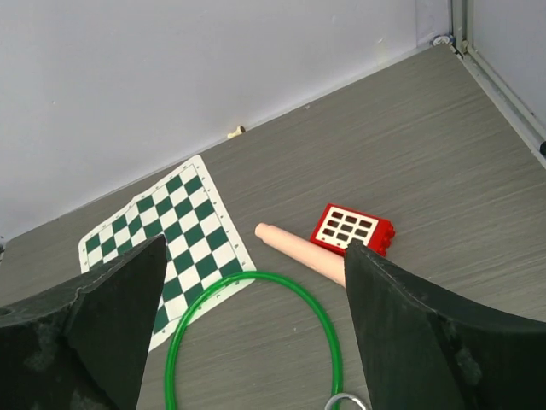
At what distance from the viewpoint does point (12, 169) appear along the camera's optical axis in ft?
2.495

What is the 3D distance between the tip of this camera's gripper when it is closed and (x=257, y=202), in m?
0.502

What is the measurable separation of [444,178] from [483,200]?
6.0 centimetres

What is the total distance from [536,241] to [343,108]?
36.8cm

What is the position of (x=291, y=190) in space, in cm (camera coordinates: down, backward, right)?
(-2.5, -63.4, 3.0)

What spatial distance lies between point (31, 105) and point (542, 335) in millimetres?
795

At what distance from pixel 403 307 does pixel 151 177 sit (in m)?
0.787

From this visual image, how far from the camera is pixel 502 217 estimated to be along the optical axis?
478 millimetres

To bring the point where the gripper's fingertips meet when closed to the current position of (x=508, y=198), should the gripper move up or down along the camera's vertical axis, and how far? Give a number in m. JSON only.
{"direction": "up", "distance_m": 0.026}

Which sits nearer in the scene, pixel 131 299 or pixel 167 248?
pixel 131 299

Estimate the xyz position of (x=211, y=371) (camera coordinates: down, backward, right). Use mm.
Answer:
(241, -530, -91)

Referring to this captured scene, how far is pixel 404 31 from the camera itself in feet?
2.197

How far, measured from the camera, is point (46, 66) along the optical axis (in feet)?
1.975

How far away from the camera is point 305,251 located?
52.9 cm

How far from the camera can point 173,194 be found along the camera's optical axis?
0.751 metres

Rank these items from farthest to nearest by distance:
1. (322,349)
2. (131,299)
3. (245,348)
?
(245,348), (322,349), (131,299)

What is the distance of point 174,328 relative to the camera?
0.589 m

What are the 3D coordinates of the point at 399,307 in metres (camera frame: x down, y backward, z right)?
(0.025, -0.091, 0.031)

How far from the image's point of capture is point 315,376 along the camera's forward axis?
0.472 m

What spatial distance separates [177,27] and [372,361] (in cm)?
61.5

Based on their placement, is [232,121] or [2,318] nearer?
[2,318]

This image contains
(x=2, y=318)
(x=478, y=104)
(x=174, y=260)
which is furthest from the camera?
(x=174, y=260)

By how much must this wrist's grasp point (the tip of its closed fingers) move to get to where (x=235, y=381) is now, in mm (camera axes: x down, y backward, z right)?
(228, -360, -43)

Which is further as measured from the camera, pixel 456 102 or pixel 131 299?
pixel 456 102

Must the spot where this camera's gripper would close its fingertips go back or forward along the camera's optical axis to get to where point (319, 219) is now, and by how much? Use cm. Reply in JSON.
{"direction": "forward", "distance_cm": 40.0}

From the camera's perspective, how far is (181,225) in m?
0.696
